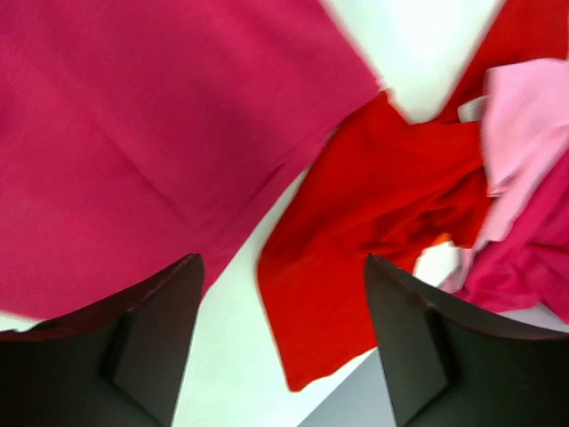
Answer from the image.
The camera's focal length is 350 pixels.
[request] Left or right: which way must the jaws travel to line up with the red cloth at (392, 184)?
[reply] right
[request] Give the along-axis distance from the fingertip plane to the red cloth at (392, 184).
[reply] 0.110 m
